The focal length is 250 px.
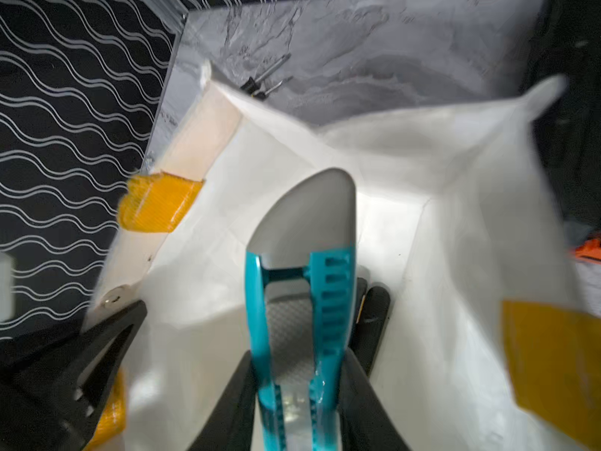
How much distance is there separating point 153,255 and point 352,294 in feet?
0.530

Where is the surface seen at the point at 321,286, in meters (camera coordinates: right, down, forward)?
(0.006, 0.017, 0.078)

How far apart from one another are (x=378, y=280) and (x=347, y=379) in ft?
0.836

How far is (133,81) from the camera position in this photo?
21.33 inches

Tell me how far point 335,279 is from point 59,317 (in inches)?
26.08

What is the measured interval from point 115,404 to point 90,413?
2.7 cm

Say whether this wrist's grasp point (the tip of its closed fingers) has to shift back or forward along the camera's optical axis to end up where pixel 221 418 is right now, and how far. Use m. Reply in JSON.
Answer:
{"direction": "back", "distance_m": 0.031}

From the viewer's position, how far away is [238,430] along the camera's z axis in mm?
68

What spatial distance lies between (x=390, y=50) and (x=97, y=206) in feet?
1.991

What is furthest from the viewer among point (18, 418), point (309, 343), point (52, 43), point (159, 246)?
point (52, 43)

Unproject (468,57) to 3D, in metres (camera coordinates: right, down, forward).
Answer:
(0.217, -0.203, 0.323)

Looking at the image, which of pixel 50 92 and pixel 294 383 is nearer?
pixel 294 383

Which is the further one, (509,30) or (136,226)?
(509,30)

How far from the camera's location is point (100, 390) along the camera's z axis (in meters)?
0.178

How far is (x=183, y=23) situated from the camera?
53.1 centimetres

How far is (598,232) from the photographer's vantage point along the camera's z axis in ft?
0.644

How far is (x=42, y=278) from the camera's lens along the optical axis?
0.464 metres

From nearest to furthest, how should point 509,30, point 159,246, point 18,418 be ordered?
1. point 18,418
2. point 159,246
3. point 509,30

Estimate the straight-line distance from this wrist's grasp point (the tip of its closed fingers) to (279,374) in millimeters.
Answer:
18

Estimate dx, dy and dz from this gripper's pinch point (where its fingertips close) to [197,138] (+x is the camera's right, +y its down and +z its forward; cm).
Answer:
(-6.1, -9.6, 5.1)

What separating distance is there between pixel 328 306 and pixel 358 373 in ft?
0.072

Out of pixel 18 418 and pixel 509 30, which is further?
pixel 509 30

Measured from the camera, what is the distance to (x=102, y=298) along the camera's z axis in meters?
0.176

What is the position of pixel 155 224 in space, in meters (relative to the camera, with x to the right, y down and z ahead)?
(-0.095, -0.001, 0.166)

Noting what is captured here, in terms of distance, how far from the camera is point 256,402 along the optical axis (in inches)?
3.35

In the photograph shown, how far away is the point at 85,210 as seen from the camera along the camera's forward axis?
0.507 m

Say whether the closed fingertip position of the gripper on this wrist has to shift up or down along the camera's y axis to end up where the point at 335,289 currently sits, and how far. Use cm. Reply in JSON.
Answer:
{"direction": "up", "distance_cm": 3.1}
